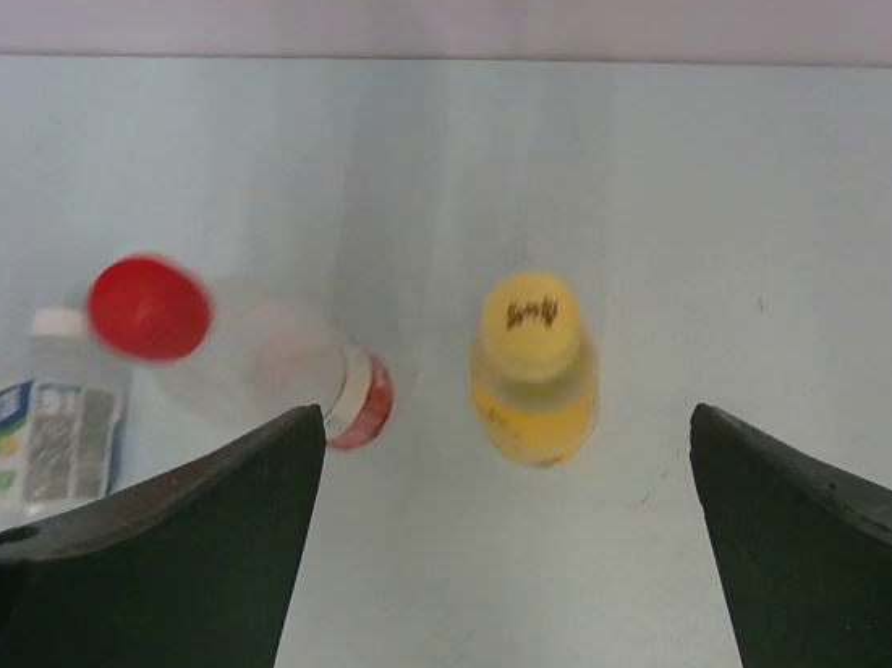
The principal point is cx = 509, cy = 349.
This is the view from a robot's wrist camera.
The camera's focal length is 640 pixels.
In cm, how far is the yellow-orange bottle from the fingertips along x, y and z, given camera axes x right, y up, z backward? Positive values mean it lies in that axis's positive direction from the fingertips.

(0.8, 1.5, -3.7)

